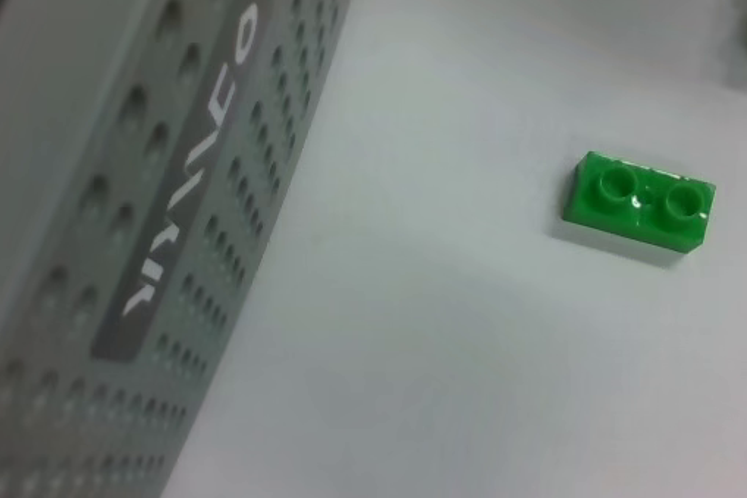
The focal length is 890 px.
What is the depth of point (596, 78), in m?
0.23
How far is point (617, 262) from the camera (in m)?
0.22
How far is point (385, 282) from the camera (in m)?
0.22
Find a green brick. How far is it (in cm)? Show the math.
Pixel: (620, 197)
Opposite edges: (574, 185), (707, 221)
Span in pixels = √((707 − 574)² + (221 − 185)²) = 138 px
Actual span ≈ 3.2 cm
Depth = focal length × actual span / span in pixels = 890 × 3.2 / 138 = 20.6 cm
